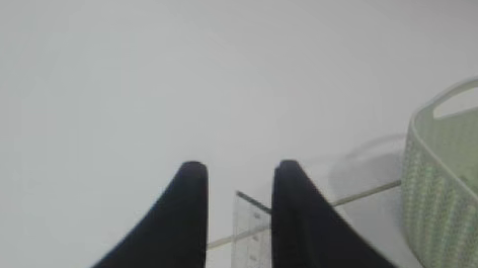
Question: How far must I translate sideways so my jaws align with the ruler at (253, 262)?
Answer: 0.5 cm right

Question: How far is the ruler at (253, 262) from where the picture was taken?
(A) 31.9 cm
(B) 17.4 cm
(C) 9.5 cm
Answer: B

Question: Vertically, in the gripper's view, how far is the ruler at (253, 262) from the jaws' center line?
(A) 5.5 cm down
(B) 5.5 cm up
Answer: A

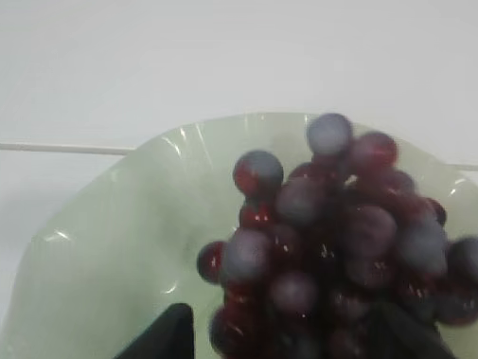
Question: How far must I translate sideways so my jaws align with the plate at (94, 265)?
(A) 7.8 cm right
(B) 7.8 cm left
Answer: B

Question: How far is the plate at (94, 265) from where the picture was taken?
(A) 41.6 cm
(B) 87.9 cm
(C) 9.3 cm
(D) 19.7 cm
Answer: D

